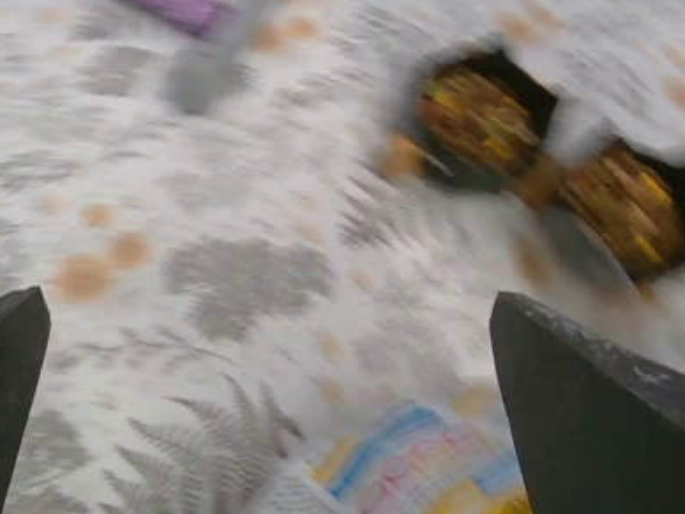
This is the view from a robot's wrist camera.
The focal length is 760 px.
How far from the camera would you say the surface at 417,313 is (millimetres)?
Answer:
601 mm
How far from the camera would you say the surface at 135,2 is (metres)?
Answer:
0.667 m
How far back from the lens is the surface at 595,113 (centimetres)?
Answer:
74.3 cm
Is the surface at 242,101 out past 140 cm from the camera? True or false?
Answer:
false
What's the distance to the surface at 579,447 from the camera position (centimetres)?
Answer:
11.2 cm
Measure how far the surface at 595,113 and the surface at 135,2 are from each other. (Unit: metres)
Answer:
0.448 m
